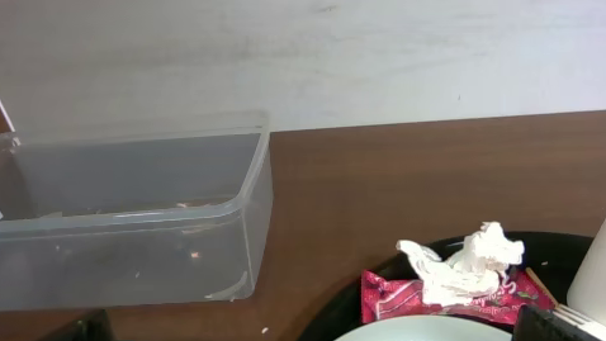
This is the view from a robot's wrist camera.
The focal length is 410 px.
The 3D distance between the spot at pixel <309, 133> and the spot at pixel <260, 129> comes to 18.7 centimetres.
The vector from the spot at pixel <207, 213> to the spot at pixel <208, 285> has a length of 8.0 centimetres.
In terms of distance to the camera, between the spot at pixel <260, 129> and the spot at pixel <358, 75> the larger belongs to the spot at pixel <358, 75>.
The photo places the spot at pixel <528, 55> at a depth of 55.0 centimetres.
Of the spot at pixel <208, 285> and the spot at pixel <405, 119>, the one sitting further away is the spot at pixel <405, 119>.
